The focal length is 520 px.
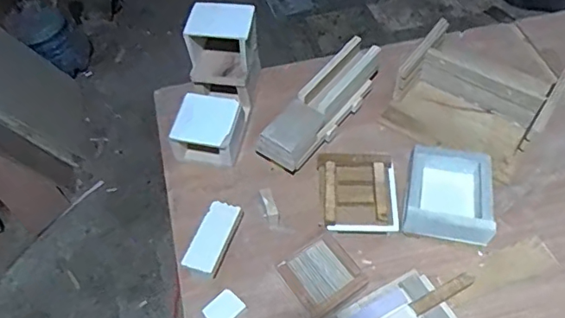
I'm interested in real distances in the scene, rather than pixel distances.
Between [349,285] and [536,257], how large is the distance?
0.30 m

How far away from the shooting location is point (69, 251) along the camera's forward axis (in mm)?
1553

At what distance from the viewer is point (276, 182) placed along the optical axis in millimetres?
892

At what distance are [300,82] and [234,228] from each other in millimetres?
343

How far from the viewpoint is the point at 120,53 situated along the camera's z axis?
198.0 centimetres

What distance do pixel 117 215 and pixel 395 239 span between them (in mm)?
1084

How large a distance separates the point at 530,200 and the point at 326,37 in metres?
1.45

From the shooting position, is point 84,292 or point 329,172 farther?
point 84,292

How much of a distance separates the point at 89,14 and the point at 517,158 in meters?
1.57

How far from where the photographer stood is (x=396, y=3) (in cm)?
227.8

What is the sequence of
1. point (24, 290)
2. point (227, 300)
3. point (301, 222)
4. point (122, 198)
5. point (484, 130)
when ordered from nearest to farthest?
point (227, 300)
point (301, 222)
point (484, 130)
point (24, 290)
point (122, 198)

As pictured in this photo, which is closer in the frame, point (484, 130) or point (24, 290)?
point (484, 130)

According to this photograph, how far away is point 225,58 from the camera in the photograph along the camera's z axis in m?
0.94

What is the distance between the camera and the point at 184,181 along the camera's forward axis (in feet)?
2.92

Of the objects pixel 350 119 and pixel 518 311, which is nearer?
pixel 518 311

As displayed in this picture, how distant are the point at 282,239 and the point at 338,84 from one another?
0.950 feet

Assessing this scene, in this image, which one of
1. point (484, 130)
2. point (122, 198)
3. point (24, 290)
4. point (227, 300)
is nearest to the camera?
point (227, 300)

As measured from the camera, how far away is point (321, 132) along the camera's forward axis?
91.0 centimetres

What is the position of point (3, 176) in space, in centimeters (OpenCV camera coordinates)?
(-79.9, 5.1, 148.5)

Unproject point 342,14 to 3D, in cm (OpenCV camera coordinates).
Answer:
(24.5, -59.1, 211.4)

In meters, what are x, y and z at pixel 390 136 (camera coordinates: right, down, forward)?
(0.198, -0.041, 0.955)

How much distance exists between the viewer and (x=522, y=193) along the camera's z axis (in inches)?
34.38

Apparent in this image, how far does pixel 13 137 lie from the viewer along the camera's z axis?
1.46 m
